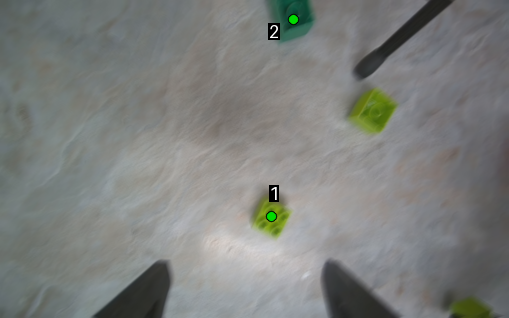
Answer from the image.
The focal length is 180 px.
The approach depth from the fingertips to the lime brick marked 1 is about 0.081 metres.
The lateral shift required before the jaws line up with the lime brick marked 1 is 0.025 metres right.
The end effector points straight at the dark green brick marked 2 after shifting 0.043 metres right and 0.128 metres up.
